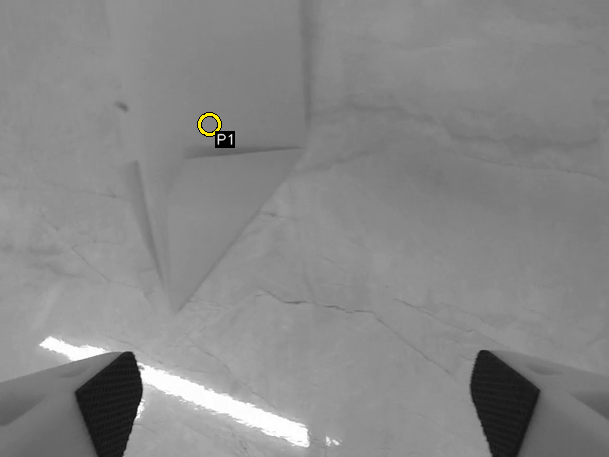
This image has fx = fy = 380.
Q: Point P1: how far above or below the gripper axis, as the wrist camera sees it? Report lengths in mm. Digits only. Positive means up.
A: 31
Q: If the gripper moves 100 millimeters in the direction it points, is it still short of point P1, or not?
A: yes
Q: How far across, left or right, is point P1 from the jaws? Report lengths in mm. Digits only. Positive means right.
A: -55
